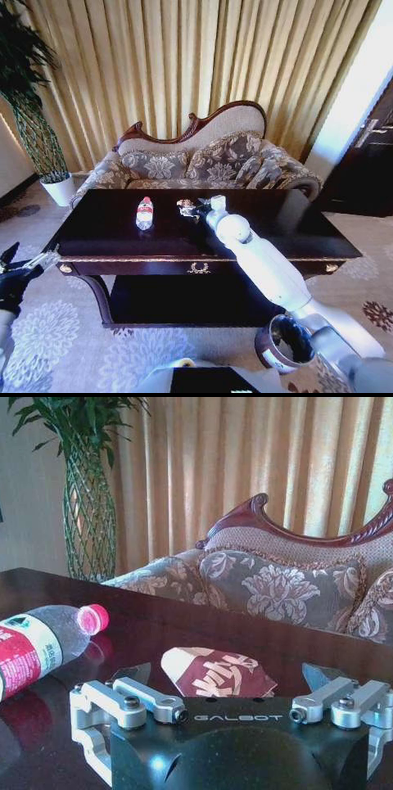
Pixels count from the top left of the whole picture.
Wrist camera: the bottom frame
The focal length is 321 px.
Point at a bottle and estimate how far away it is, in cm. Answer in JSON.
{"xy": [15, 650], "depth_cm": 25.1}
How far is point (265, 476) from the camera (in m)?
1.997
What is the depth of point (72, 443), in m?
1.717
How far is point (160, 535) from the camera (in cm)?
247.1
